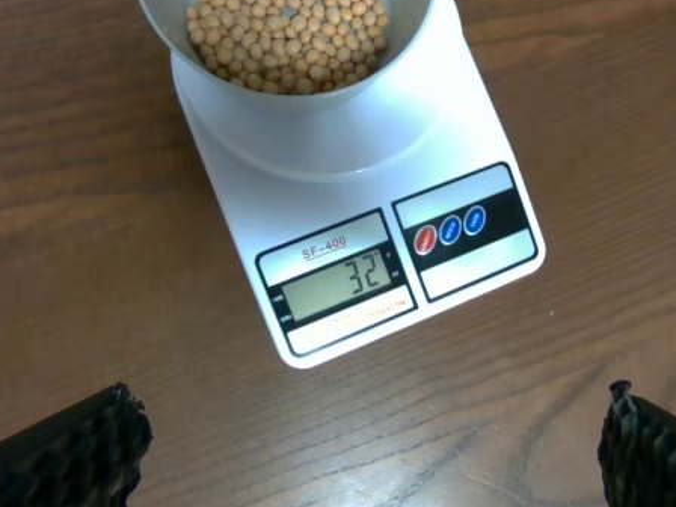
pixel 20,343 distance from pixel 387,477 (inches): 8
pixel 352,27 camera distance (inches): 9
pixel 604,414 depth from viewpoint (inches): 10
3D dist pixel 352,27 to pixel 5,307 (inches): 9
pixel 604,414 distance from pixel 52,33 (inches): 14
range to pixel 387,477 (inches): 10
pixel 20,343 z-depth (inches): 10
